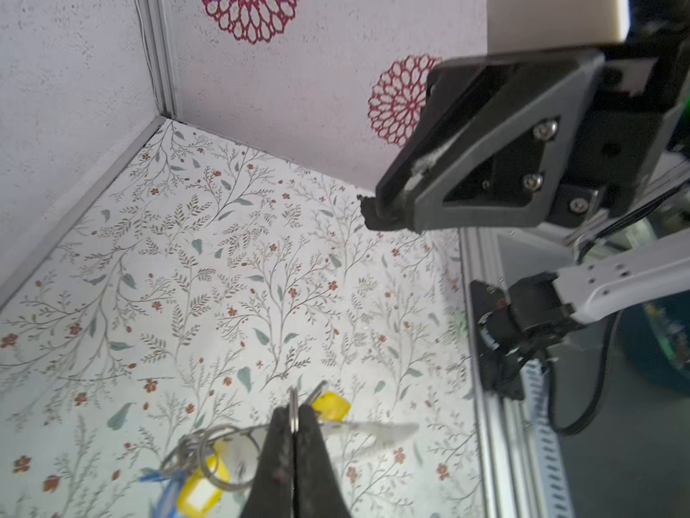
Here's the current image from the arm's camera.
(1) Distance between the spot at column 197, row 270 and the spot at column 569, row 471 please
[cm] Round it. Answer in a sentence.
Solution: Measured point to point, the spot at column 197, row 270 and the spot at column 569, row 471 are 65 centimeters apart.
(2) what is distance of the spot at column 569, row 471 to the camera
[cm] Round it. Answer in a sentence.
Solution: From where the picture was taken, the spot at column 569, row 471 is about 52 centimeters away.
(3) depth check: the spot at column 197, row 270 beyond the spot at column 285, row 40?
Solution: Nope
